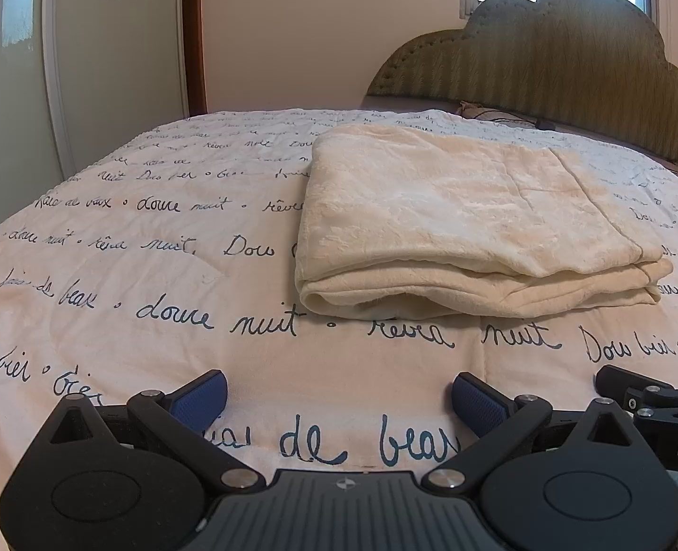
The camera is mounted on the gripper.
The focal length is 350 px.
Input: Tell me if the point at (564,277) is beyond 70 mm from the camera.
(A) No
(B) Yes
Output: (B) Yes
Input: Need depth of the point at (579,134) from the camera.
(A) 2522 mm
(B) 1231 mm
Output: (B) 1231 mm
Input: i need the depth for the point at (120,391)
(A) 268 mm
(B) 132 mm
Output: (B) 132 mm
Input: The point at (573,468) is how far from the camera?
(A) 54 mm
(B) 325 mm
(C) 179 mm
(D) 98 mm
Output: (A) 54 mm
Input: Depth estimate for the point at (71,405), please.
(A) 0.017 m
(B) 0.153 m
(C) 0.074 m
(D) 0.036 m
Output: (C) 0.074 m
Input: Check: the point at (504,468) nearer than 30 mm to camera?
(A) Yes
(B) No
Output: (B) No
